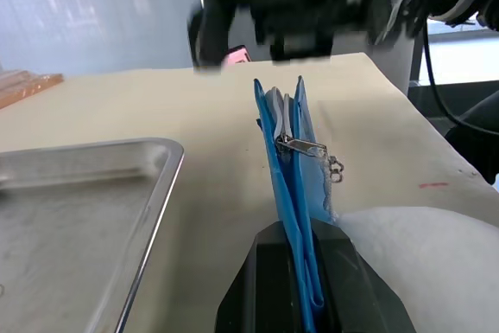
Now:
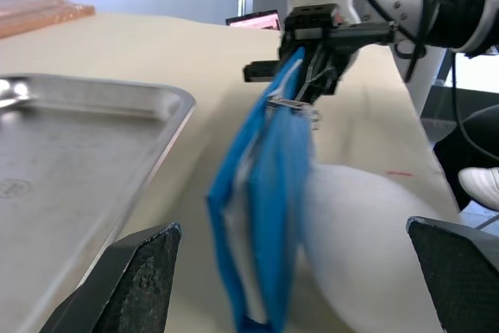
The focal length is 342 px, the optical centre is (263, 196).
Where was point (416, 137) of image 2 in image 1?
[434, 139]
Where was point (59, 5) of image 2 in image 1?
[25, 79]
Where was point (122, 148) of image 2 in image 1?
[109, 219]
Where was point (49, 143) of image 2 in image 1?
[24, 229]
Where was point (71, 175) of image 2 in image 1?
[52, 264]
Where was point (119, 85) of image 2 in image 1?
[96, 147]
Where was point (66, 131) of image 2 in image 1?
[42, 211]
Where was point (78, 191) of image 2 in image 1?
[63, 285]
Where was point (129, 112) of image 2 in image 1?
[112, 174]
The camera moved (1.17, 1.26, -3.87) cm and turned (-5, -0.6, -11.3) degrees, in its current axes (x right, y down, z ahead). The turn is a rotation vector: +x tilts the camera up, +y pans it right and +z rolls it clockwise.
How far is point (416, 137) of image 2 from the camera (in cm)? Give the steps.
Match in image 1: (434, 139)
Lens distortion: small
Corrected for the turn = (434, 139) rotated by (5, 0.6, 11.3) degrees = (452, 144)
Disparity in x = 452 - 416 = 36 px
Pixels from centre = 452 - 263 = 189 px
Depth = (focal length · move right - pixels from centre · move ahead) / disparity = (342 · 1.17 - 189 · (-3.87)) / 36 = (400.14 - (-731.43)) / 36 = 1131.57 / 36 = 31.4 cm
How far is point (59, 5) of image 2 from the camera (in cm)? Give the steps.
Match in image 1: (25, 79)
Lens distortion: too large to triangulate
Depth by eye ≈ 62.8 cm
